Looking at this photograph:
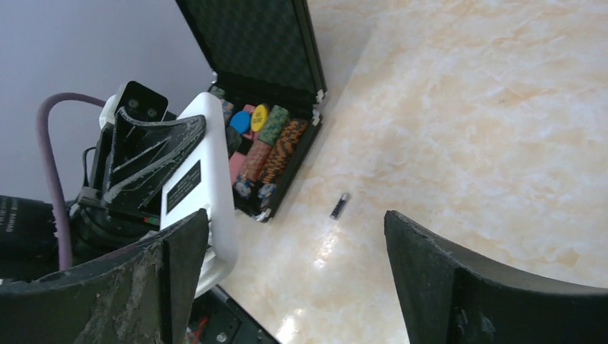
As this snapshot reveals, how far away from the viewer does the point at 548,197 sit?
13.75 inches

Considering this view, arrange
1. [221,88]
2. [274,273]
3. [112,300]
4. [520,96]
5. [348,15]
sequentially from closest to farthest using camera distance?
1. [112,300]
2. [520,96]
3. [274,273]
4. [348,15]
5. [221,88]

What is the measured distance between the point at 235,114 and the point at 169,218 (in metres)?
0.472

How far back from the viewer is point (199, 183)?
0.170 meters

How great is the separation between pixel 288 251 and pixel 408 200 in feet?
0.652

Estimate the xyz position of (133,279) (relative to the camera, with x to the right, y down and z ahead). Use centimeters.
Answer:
(-4.5, 2.8, 8.2)

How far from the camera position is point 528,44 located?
1.366 feet

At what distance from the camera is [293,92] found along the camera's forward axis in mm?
540

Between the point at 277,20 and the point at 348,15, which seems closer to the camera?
the point at 277,20

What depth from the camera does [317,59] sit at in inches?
18.14

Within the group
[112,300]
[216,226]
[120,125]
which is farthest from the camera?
[120,125]

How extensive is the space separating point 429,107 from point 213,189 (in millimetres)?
389

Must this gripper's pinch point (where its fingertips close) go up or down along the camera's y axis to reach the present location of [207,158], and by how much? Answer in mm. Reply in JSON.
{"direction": "up", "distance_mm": 29}

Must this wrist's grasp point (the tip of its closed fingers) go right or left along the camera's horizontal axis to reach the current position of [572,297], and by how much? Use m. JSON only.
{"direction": "right", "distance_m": 0.045}

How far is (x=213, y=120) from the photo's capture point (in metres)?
0.196

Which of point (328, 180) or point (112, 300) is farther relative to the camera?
point (328, 180)

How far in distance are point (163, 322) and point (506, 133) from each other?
1.426 ft

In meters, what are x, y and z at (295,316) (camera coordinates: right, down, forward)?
(-0.012, 0.206, 0.448)

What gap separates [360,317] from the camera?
0.405 m

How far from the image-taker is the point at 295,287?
0.464 m

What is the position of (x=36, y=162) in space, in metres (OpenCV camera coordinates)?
(-0.479, -0.021, 0.548)

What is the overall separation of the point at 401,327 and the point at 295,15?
1.384 feet

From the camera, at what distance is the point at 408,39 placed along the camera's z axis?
0.512 meters

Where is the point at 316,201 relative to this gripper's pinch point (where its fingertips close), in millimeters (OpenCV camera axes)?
(24, 22, 346)

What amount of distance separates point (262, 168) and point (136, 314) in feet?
1.472

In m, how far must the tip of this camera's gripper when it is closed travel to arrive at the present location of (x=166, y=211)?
0.086

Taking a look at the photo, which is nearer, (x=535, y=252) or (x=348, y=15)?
(x=535, y=252)
